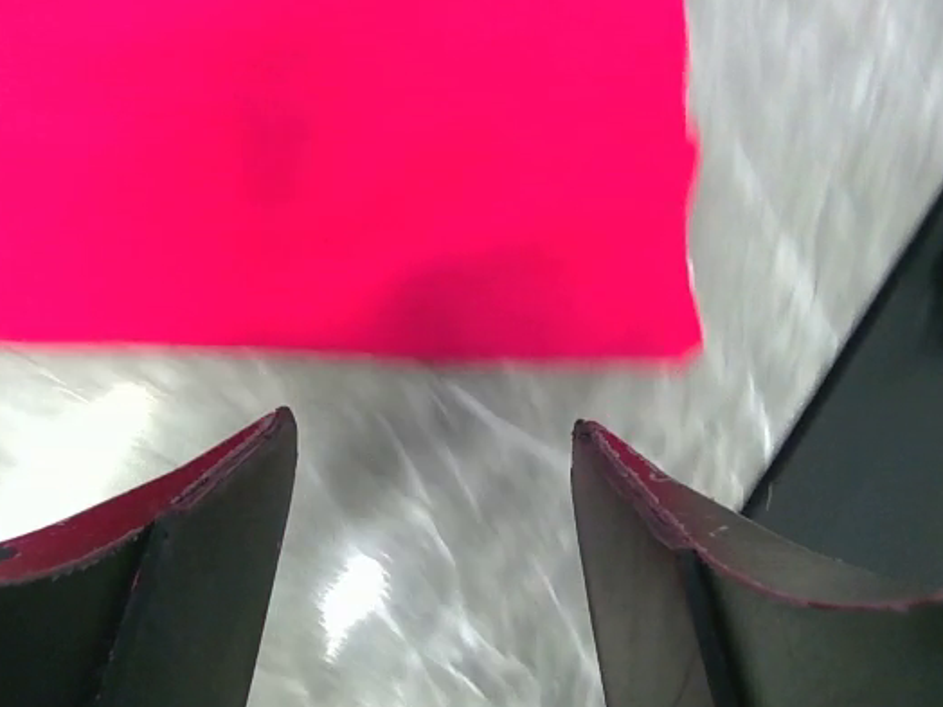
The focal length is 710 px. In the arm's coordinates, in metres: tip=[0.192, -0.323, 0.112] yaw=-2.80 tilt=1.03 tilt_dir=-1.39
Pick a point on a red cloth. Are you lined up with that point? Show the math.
Red cloth: at (348, 134)
Going straight down, the gripper lands at: (371, 435)
Offset right in the picture ≈ -0.013 m
Offset up in the picture ≈ 0.104 m
Picture right, in the arm's axes = (cos(yaw), sin(yaw)) = (cos(-2.80), sin(-2.80)) = (-0.942, -0.335)
Picture up, in the arm's axes = (-sin(yaw), cos(yaw)) = (0.335, -0.942)
Move = offset right × picture right + offset up × picture up = -0.013 × (-0.942, -0.335) + 0.104 × (0.335, -0.942) = (0.047, -0.094) m
Goal = tip + move = (0.192, -0.323) + (0.047, -0.094) = (0.239, -0.417) m
Distance to move = √(0.047² + (-0.094)²) = 0.105 m
Lined up (within 0.02 m)? 0.105 ≥ 0.02, so no
